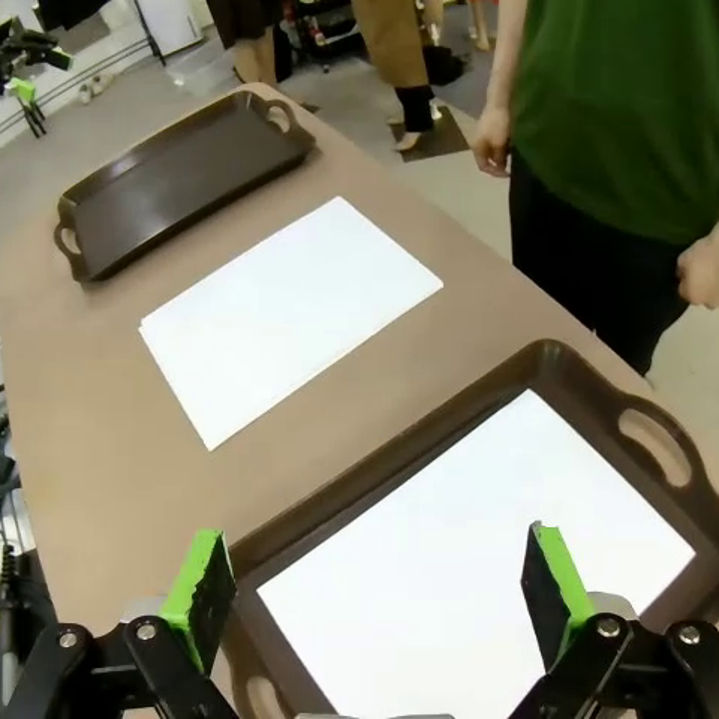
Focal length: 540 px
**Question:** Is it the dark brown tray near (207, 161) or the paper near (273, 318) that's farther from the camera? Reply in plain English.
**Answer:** Of the pair the dark brown tray near (207, 161) and the paper near (273, 318), the one farther out is the dark brown tray.

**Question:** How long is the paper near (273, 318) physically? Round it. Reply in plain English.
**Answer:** Along its longest axis, the paper near (273, 318) measures 30 cm.

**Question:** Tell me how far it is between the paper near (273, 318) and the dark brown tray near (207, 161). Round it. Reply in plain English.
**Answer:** Straight-line distance, the paper near (273, 318) to the dark brown tray near (207, 161): 37 cm.

